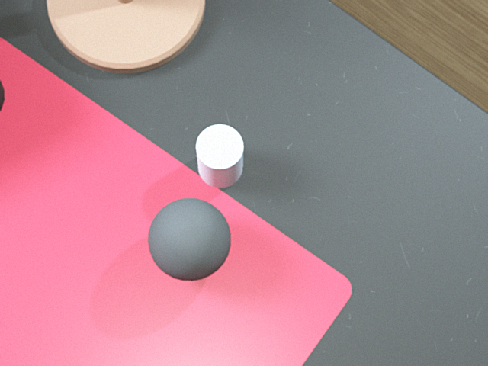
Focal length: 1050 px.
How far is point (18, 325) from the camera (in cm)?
72.2
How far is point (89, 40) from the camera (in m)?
0.774
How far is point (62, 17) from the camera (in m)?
0.780
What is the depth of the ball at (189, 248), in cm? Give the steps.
True size ≈ 5.5 cm
Endpoints: (189, 197), (189, 280)
Apparent size = 280 - 197 = 83 px
Depth = focal length · true size / apparent size = 1050 · 5.5 / 83 = 69.6 cm
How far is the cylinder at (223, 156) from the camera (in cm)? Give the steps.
True size ≈ 3.1 cm
Endpoints: (197, 156), (242, 156)
Apparent size = 242 - 197 = 45 px
Depth = focal length · true size / apparent size = 1050 · 3.1 / 45 = 72.3 cm
